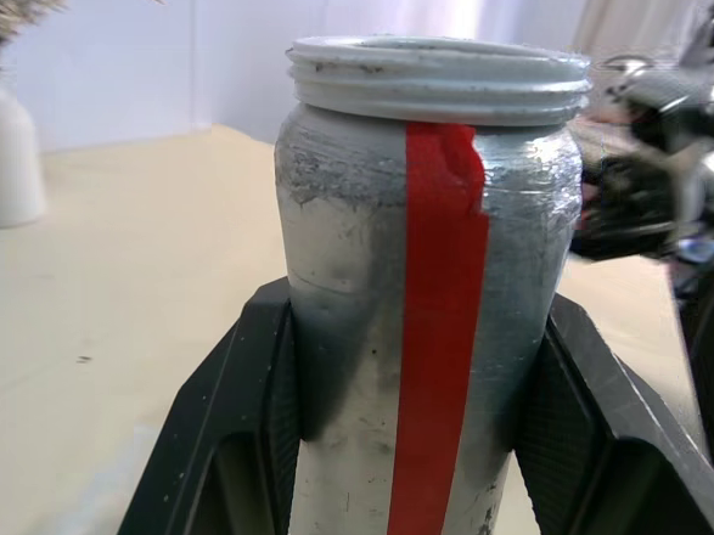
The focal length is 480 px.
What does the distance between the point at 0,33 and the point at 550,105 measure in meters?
0.463

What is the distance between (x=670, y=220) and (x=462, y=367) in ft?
0.836

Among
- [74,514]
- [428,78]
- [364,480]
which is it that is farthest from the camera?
[74,514]

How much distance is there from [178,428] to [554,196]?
0.186ft

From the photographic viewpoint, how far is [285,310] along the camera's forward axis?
0.260 feet

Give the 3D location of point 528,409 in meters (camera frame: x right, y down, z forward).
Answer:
(0.028, 0.023, 0.077)

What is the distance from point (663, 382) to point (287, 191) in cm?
41.8

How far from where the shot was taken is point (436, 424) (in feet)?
0.231

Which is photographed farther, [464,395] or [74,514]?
[74,514]

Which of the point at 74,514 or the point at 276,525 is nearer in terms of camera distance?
the point at 276,525

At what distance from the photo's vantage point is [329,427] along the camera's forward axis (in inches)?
3.06

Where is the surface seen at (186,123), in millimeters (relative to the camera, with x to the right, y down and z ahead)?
(-283, -240, 796)

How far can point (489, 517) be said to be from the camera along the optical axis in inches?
3.48

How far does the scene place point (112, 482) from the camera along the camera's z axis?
0.760 feet

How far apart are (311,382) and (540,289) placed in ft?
0.125

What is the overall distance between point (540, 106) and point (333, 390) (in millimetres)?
50

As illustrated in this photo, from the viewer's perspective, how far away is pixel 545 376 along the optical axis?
2.78 inches

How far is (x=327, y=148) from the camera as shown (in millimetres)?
62

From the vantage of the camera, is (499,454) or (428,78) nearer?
(428,78)

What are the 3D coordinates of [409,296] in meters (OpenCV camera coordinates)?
(0.007, 0.004, 0.062)

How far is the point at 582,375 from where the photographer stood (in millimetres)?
63

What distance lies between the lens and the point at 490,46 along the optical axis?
5.7 centimetres

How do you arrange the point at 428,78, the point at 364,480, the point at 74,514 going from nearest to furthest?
the point at 428,78 < the point at 364,480 < the point at 74,514
